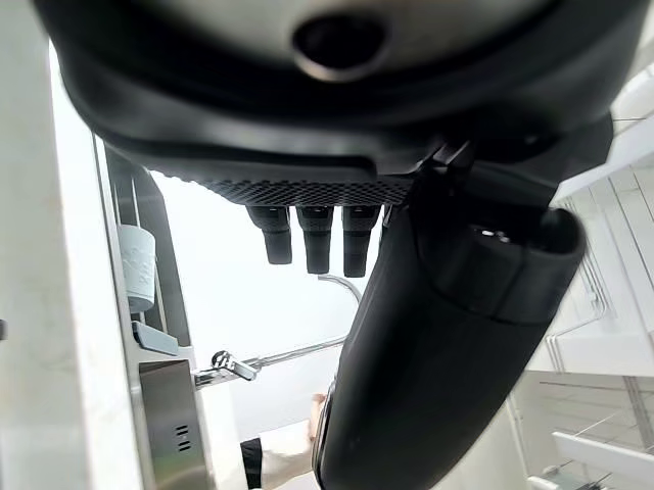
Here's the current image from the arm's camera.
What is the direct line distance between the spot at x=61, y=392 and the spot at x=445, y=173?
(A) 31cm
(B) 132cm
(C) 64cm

A

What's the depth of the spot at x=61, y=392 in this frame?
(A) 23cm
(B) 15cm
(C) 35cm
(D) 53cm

A

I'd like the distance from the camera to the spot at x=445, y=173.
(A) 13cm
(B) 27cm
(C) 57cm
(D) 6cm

D

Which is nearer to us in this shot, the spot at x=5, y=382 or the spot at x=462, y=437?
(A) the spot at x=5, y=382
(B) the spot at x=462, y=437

B

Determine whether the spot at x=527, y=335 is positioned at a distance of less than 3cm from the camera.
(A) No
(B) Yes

A

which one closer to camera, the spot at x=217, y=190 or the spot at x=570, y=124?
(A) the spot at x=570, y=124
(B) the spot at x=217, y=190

A

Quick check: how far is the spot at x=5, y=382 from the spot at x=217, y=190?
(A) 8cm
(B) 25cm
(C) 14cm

B

